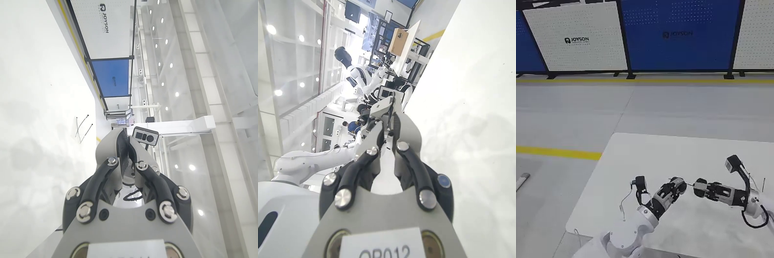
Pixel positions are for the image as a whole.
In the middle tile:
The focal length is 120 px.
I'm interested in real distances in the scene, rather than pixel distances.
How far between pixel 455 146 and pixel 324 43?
252.14 inches

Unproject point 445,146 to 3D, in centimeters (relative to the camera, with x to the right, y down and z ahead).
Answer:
(15.1, 4.2, 27.8)

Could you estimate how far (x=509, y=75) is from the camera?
7.07 inches

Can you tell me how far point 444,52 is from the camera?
1.238 ft

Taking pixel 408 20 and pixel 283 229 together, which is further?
pixel 408 20

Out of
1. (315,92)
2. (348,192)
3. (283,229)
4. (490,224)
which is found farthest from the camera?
(315,92)

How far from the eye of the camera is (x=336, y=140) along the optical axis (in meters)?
5.422

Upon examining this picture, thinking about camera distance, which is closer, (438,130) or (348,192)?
(348,192)

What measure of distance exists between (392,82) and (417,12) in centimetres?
243.0

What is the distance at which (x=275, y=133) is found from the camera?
4229 mm

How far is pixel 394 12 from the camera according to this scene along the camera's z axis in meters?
3.168

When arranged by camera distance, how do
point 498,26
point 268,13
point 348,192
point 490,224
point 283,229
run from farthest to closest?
point 268,13 > point 283,229 > point 498,26 > point 490,224 > point 348,192

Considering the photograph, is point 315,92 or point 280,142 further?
point 315,92

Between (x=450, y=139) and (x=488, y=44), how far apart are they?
226 mm

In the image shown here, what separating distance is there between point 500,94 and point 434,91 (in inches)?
8.25

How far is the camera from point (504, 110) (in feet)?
0.582

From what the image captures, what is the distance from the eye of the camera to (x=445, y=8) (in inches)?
63.81

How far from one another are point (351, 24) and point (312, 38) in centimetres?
178.6

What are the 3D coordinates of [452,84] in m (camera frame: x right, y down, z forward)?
(0.191, -0.128, 0.304)

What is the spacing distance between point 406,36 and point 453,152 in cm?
164.2

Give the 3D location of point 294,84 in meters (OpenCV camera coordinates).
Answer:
(-3.671, -1.833, 4.368)

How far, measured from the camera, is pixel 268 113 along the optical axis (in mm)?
3870

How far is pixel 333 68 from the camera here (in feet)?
17.156
